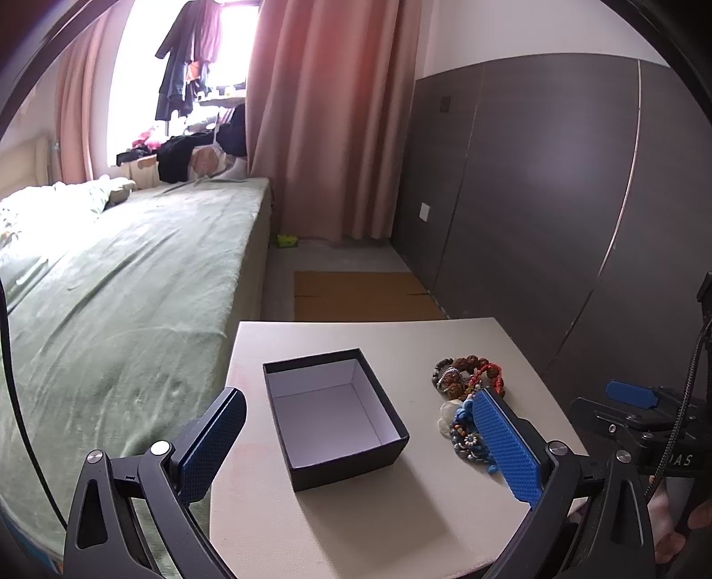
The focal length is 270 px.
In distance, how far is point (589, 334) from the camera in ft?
1.644

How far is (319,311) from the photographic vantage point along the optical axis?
3.713ft

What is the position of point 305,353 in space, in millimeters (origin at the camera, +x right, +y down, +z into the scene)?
(-67, 56, 341)

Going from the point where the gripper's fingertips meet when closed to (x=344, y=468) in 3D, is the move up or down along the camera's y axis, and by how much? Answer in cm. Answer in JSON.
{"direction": "down", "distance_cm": 9.2}

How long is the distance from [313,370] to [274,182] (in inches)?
56.80

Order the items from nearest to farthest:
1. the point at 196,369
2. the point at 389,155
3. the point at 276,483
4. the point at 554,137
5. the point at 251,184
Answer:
the point at 276,483 < the point at 196,369 < the point at 554,137 < the point at 251,184 < the point at 389,155

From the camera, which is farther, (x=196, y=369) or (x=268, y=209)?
(x=268, y=209)

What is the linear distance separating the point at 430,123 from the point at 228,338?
1403mm

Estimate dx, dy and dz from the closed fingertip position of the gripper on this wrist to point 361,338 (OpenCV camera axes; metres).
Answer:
(0.004, 0.005, 0.250)

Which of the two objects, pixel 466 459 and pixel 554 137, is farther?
pixel 554 137

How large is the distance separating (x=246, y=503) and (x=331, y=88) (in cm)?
165.7

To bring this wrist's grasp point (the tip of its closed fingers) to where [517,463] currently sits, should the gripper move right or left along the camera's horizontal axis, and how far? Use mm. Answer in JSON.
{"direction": "right", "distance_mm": 50}

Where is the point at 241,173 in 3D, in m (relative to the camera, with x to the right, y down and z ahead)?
(-0.645, -0.754, 1.288)

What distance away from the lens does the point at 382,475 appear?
0.223m

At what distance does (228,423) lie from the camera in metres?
0.083

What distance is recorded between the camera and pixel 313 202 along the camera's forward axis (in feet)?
4.985

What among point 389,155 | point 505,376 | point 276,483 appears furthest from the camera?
point 389,155

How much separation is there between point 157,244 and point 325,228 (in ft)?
3.749

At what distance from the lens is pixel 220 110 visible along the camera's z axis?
1183 millimetres

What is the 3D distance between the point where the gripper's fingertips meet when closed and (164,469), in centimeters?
9.6

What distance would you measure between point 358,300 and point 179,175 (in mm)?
1312

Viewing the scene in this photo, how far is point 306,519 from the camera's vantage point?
17.7cm

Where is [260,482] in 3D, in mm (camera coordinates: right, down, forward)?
(-87, 153, 197)

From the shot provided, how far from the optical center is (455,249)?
3.613 feet

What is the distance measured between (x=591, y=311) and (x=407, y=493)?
0.626m

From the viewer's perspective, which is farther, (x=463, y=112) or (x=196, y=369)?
(x=463, y=112)

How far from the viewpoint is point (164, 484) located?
0.149 feet
